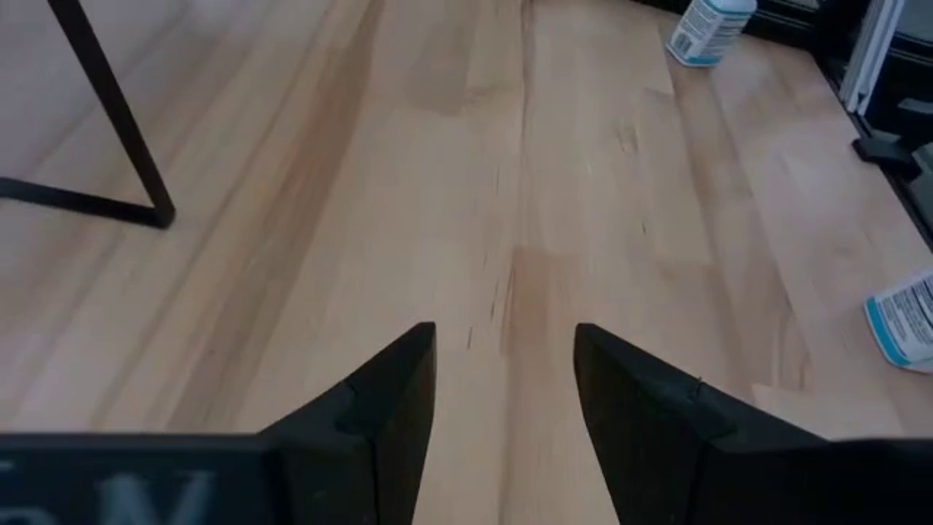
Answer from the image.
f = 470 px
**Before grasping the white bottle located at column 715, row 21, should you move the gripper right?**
yep

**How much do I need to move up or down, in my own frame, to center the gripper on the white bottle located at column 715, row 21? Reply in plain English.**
In end-effector coordinates, the vertical delta from the gripper's pointing axis to the white bottle located at column 715, row 21 is 0.119 meters up.

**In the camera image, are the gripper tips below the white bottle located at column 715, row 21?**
Yep.

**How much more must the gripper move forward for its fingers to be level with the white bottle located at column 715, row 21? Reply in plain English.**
The forward offset of the white bottle located at column 715, row 21 from the gripper's fingertips along the gripper's pointing direction is 0.370 meters.

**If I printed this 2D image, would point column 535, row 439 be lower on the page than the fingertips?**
Yep.

